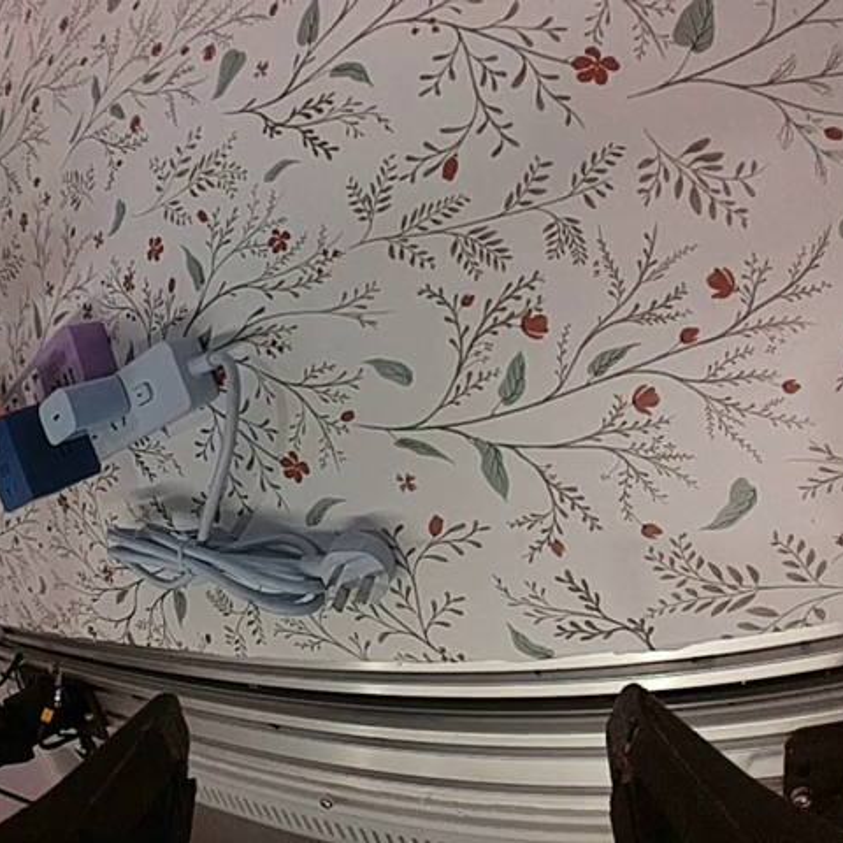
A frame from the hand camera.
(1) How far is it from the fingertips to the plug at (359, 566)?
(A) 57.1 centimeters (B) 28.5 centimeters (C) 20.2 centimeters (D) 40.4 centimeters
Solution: C
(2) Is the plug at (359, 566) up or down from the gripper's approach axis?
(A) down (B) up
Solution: A
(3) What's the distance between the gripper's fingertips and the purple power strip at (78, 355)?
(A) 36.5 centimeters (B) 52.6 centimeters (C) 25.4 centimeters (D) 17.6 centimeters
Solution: A
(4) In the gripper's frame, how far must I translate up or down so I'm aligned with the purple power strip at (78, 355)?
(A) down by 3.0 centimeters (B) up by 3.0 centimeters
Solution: A
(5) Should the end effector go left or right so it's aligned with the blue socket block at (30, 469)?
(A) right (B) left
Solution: B
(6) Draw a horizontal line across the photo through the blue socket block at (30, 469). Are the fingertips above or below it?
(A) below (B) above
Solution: A
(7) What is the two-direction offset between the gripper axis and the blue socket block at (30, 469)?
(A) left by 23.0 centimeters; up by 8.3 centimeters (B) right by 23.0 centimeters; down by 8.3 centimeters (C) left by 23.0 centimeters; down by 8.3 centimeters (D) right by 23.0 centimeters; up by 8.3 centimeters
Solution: C
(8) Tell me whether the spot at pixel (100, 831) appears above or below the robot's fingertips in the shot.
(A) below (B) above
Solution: A
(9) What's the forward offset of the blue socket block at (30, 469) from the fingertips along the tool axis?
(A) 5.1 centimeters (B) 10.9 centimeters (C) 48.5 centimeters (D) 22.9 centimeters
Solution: D
